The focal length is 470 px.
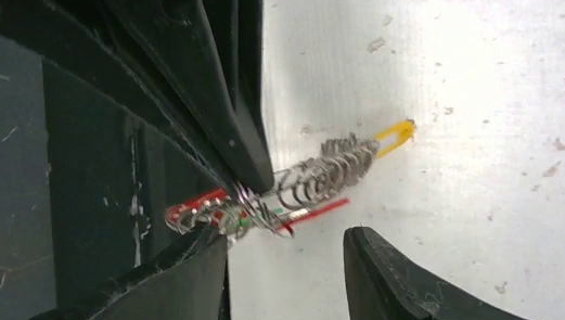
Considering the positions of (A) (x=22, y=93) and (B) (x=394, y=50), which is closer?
(B) (x=394, y=50)

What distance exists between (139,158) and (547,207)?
27.2 centimetres

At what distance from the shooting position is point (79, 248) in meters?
0.35

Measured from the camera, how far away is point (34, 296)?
0.36 metres

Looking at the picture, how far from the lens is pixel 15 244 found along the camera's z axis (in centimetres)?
36.2

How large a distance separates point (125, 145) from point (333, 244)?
0.16 m

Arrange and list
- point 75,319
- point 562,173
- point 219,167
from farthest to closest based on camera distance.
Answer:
point 562,173
point 219,167
point 75,319

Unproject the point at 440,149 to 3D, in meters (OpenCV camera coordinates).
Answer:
(0.101, -0.007, 0.297)

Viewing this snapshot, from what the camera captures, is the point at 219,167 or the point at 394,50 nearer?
the point at 219,167

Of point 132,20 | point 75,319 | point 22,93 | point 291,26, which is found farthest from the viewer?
point 22,93

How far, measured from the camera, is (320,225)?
0.31 meters

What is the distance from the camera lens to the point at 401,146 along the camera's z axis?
0.30 metres

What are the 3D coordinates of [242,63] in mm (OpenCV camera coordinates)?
(-14, -34, 169)

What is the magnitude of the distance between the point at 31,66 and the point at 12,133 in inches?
2.11

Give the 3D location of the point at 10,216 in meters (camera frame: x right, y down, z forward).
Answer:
(-0.210, 0.044, 0.363)

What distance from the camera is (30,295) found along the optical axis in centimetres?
35.9

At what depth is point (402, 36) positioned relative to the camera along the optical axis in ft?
0.99

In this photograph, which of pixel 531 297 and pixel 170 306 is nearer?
pixel 170 306

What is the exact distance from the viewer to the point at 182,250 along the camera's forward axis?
0.12m

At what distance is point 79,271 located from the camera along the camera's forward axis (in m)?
0.35

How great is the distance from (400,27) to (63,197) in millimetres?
269

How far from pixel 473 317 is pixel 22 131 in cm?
37.0

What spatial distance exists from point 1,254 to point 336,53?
296 millimetres
